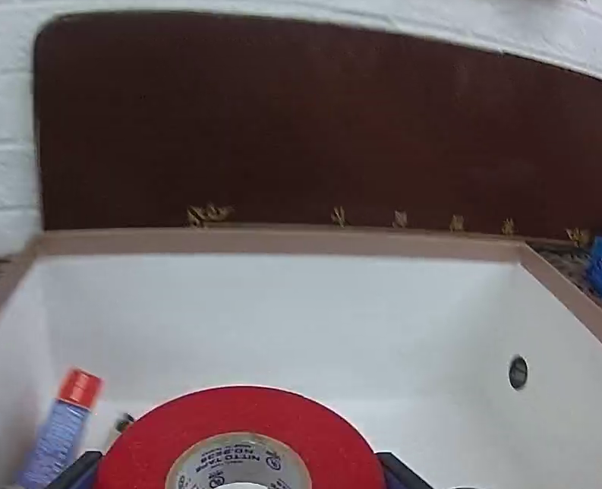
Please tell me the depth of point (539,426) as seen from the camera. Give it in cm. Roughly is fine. 28
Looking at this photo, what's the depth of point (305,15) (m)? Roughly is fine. 0.53
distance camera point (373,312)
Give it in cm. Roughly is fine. 32
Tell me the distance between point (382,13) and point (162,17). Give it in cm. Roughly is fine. 22
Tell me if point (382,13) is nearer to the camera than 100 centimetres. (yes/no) yes
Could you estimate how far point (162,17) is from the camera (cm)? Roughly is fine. 49
